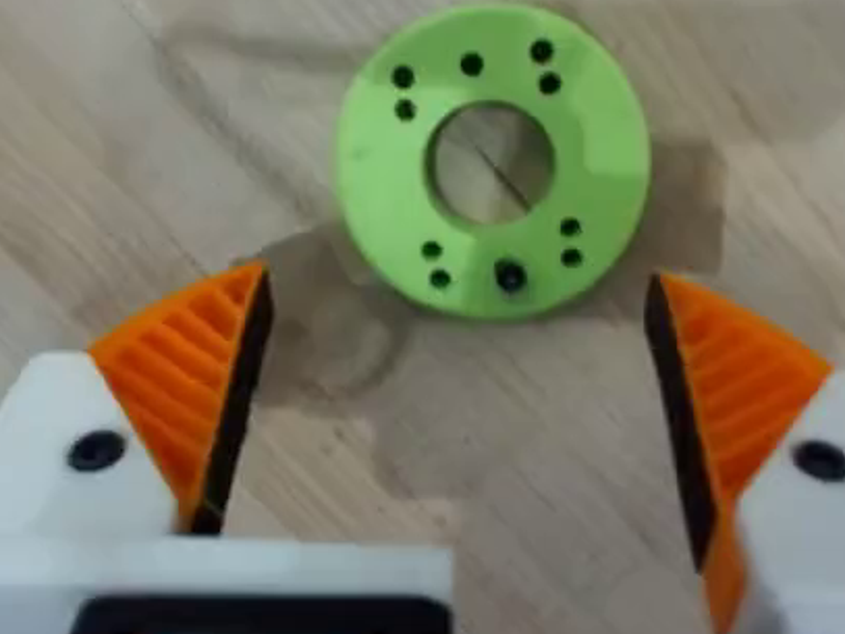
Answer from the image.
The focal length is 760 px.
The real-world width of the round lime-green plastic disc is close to 8.7 centimetres.
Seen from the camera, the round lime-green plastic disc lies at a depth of 20.6 centimetres.
